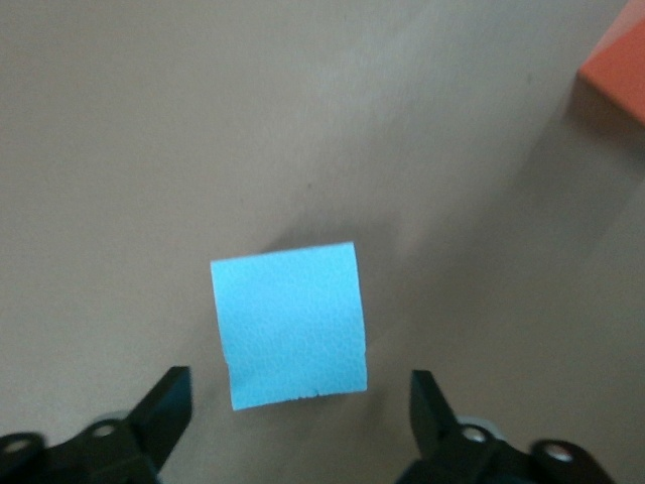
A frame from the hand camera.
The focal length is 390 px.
How far to the side of the end effector does the small sky-blue matte cube lie? (in centimetres)
0.5 cm to the left
How far vertically does the small sky-blue matte cube sit from the gripper's forward line, in the gripper's own frame?
[A] 3.5 cm up
[B] 3.5 cm down
A
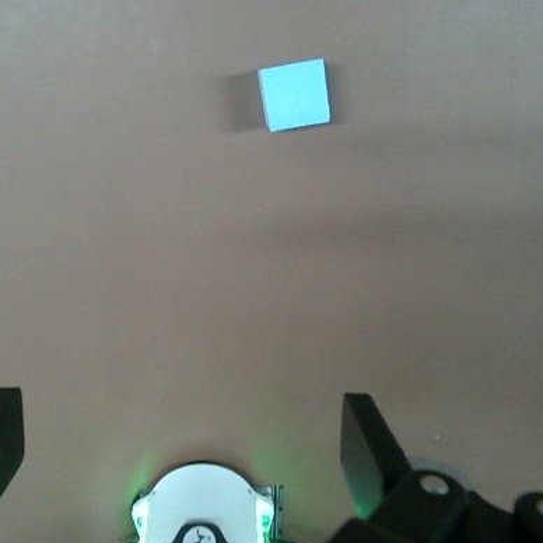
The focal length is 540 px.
How far to the side of the end effector does the small sky-blue matte cube lie?
[A] 8.3 cm to the right
[B] 8.3 cm to the left
A
How far vertically does the small sky-blue matte cube sit from the gripper's forward line, in the gripper's own frame?
[A] 15.6 cm up
[B] 15.6 cm down
A
